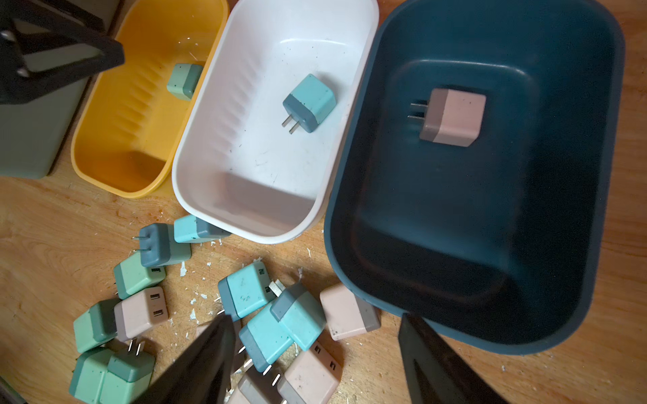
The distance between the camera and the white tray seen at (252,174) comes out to 27.8 cm.
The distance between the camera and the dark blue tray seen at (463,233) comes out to 20.8 cm.
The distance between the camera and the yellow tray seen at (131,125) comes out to 32.9 cm.
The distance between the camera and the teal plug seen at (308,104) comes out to 24.3 cm.
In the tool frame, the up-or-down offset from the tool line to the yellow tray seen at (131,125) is 2.8 cm up.
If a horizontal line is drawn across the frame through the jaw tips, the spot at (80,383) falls below it.
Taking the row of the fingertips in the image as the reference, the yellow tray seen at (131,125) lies above it.
